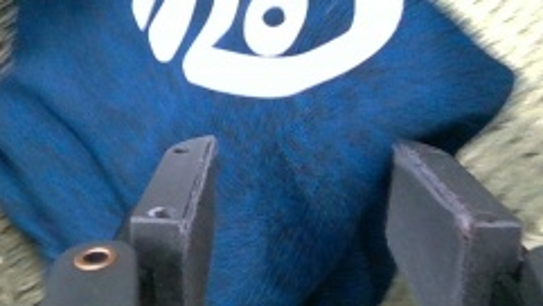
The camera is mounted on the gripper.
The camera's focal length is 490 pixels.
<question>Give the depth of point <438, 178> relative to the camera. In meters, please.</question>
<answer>roughly 0.086 m</answer>
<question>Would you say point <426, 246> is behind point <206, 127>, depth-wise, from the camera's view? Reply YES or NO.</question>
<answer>NO</answer>
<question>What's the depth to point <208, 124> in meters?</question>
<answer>roughly 0.166 m</answer>
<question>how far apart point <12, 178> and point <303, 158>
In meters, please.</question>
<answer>roughly 0.131 m</answer>
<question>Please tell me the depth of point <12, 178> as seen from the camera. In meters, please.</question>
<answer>roughly 0.199 m</answer>
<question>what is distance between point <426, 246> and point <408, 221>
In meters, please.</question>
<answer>roughly 0.009 m</answer>
